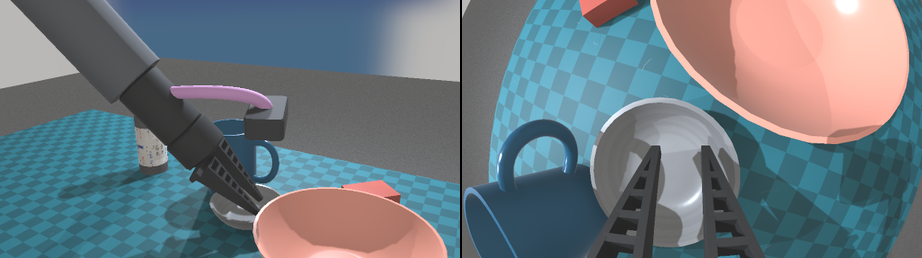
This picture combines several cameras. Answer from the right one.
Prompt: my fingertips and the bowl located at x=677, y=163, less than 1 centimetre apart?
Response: No.

